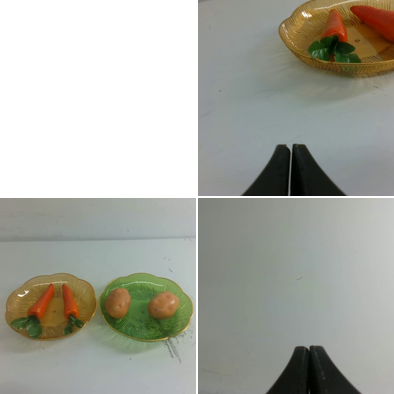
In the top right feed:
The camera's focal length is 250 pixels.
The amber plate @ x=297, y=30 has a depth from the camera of 17.0 in.
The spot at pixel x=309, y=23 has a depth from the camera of 17.7 in.
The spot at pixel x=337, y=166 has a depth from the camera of 9.7 in.
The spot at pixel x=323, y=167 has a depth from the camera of 9.8 in.
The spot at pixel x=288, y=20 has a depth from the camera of 16.7 in.
